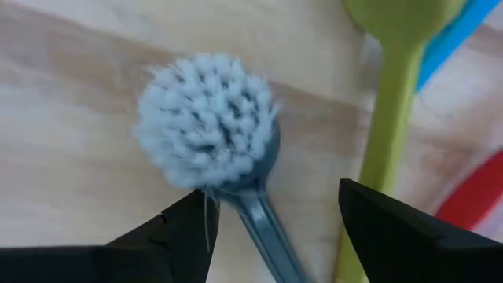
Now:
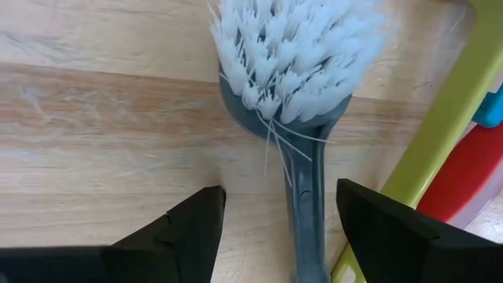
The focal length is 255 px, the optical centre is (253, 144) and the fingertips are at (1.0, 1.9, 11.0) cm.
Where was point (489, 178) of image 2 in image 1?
[497, 204]
